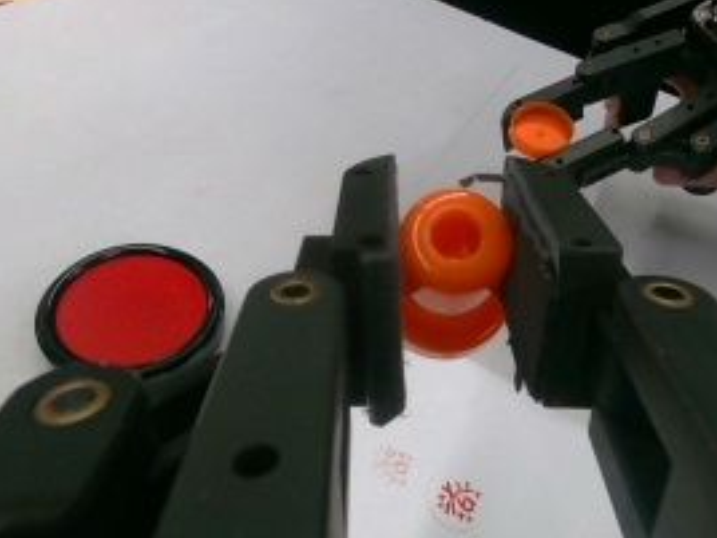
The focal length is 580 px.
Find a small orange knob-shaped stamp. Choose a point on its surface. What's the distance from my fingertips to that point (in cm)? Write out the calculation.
Where the fingertips would meet: at (435, 237), depth ≈ 10.8 cm
Small orange knob-shaped stamp: at (453, 226), depth ≈ 10.4 cm
Forward = object depth - fingertip depth = 10.4 - 10.8 = -0.4 cm
Right of the fingertips ≈ 0.3 cm
Down from the fingertips ≈ -0.2 cm
Distance = √(forward² + right² + down²) = √((-0.4)² + 0.3² + (-0.2)²) = 0.5 cm
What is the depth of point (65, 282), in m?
0.23
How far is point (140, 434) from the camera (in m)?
0.06
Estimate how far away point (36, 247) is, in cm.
25.1
